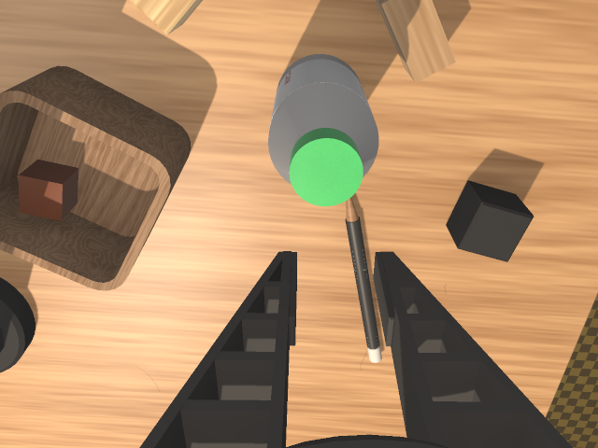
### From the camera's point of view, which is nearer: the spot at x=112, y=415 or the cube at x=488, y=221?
the cube at x=488, y=221

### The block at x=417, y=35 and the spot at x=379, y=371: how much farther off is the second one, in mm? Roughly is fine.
approx. 152 millimeters

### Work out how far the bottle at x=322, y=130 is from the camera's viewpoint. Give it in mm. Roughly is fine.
approx. 216 millimeters

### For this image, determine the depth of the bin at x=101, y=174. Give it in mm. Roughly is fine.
approx. 337 millimeters

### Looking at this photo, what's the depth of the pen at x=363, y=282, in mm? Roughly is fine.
approx. 366 millimeters

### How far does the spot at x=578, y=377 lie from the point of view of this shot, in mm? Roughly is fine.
approx. 1347 millimeters

